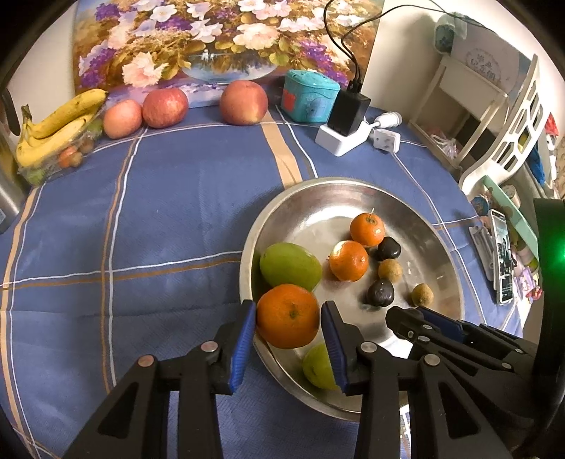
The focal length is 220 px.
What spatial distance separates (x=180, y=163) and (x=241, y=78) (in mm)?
213

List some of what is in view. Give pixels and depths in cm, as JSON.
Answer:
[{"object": "round orange tangerine", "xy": [288, 316], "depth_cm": 11.0}]

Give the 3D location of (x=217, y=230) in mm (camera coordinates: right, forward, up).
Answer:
(-64, 194, 16)

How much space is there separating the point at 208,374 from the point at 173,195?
0.196m

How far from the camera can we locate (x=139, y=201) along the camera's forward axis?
193 millimetres

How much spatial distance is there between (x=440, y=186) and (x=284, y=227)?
35.2cm

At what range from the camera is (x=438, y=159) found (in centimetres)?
40.7

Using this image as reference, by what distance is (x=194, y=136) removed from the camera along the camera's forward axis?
258mm

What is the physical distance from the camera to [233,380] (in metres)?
0.065

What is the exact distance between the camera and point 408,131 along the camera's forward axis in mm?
447

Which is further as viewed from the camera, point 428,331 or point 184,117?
point 184,117

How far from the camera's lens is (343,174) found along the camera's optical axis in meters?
0.267

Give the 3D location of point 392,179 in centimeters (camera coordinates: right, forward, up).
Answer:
(16.4, 29.4, 10.6)

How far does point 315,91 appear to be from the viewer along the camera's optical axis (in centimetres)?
27.2

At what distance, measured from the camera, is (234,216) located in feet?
0.670

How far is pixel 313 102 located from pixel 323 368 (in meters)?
0.357

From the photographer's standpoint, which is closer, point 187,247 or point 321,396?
point 321,396

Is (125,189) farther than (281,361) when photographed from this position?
Yes
